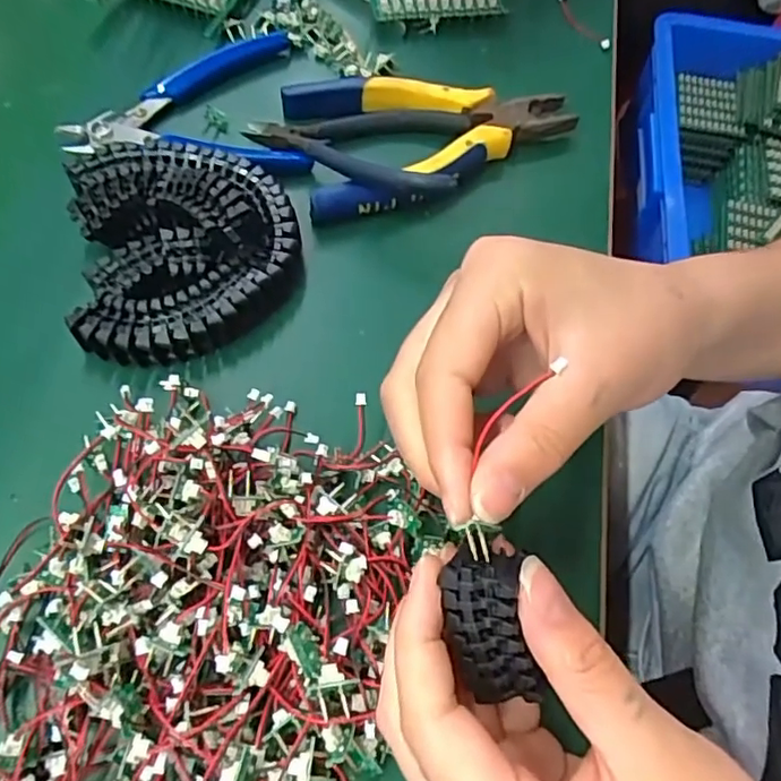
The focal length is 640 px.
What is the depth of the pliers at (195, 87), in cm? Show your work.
Opposite edges: (55, 129), (313, 164)
Actual size parallel to the image plane ≈ 13.7 cm
Apparent size = sqrt((313 - 55)^2 + (164 - 129)^2) = 260 px
Distance from the camera = focal length * actual size / apparent size = 640 * 13.7 / 260 = 33.7 cm
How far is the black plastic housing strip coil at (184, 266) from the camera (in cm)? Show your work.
Opposite edges: (75, 221), (298, 221)
Actual size parallel to the image plane ≈ 10.0 cm
Apparent size = 298 - 75 = 223 px
Distance from the camera = focal length * actual size / apparent size = 640 * 10.0 / 223 = 28.7 cm
